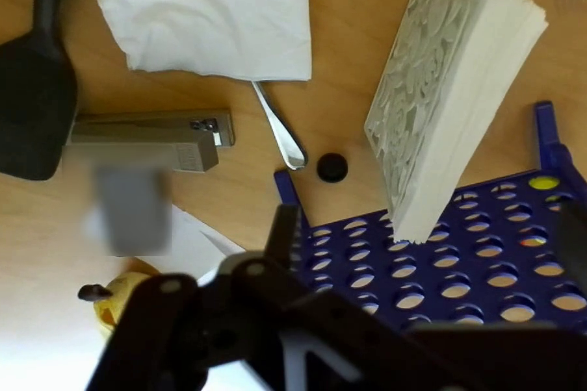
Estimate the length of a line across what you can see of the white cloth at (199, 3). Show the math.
Actual span ≈ 15.6 cm
Edges: (100, 6), (308, 1)
Span in pixels = √((308 - 100)² + (6 - 1)²) = 208 px
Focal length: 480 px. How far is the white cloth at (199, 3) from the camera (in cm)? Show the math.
Depth = focal length · actual span / span in pixels = 480 · 15.6 / 208 = 36.0 cm
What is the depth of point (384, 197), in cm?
50.0
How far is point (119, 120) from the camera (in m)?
0.433
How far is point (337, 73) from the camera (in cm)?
43.1
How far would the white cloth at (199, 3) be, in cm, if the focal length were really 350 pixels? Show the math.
Depth = focal length · actual span / span in pixels = 350 · 15.6 / 208 = 26.2 cm
